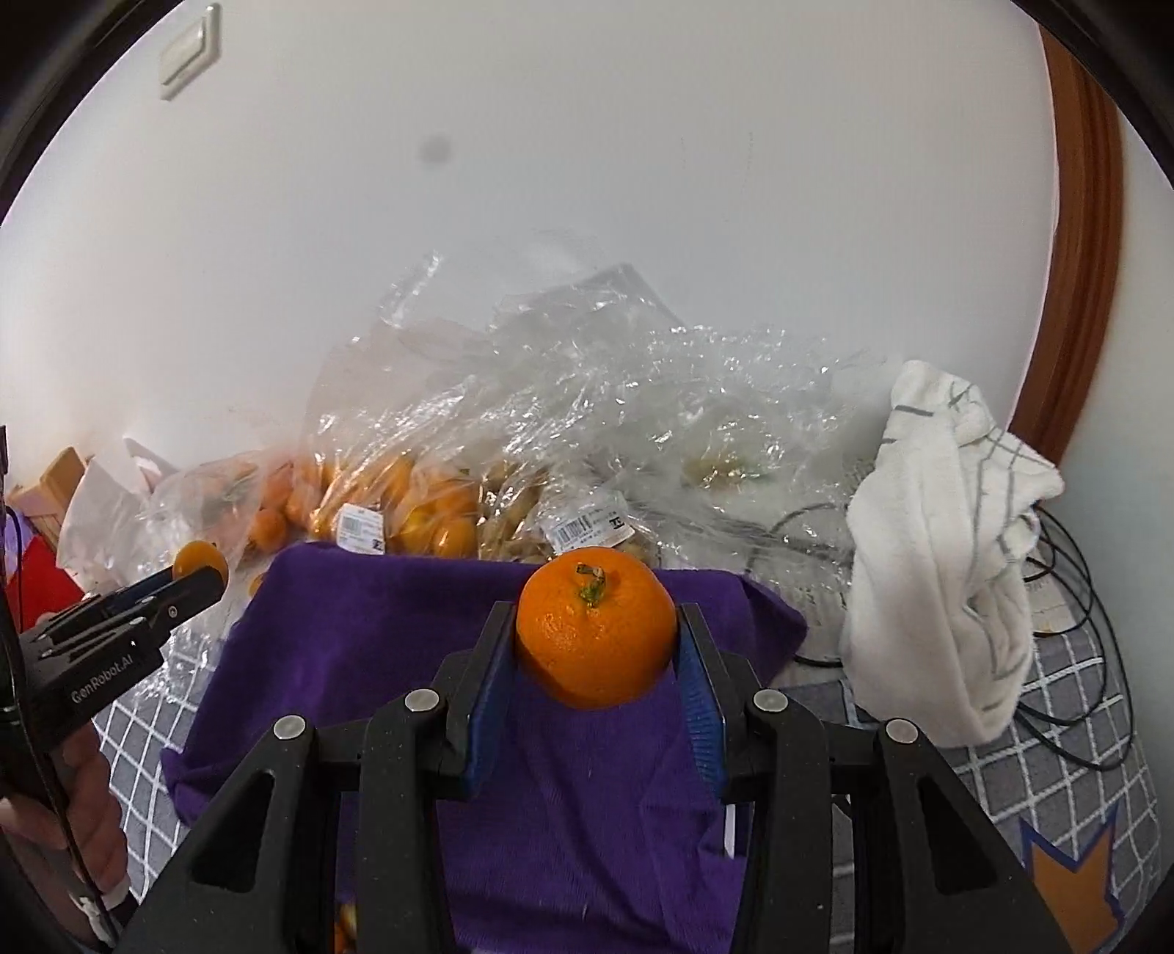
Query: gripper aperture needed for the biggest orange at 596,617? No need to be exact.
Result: 4 cm
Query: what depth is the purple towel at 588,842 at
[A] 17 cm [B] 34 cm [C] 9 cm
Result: [A] 17 cm
